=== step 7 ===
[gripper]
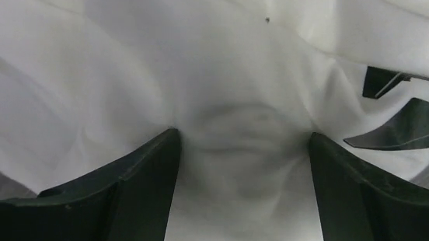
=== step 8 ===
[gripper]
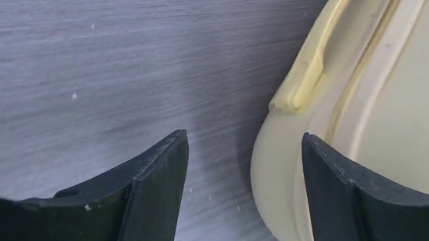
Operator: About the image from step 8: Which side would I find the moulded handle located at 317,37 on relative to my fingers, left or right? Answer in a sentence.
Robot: With respect to the fingers, the moulded handle located at 317,37 is located on the right.
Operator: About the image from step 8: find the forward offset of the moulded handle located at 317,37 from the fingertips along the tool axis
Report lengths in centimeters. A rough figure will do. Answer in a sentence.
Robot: Moving straight along its axis, the tool tip reaches the level of the moulded handle located at 317,37 after 12 centimeters.
